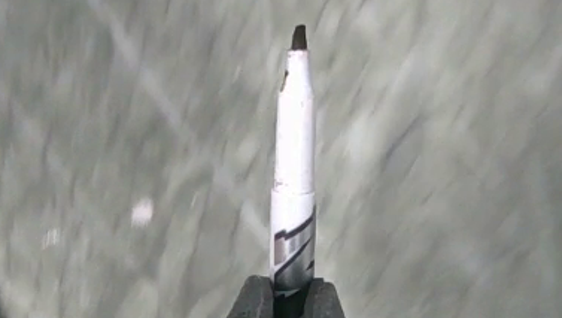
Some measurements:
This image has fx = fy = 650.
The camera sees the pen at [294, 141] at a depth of 13.0 cm.
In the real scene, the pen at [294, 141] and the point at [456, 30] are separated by 12.3 cm, point to point.
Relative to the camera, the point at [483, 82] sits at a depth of 22.8 cm.
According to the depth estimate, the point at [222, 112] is 22.0 cm from the camera.
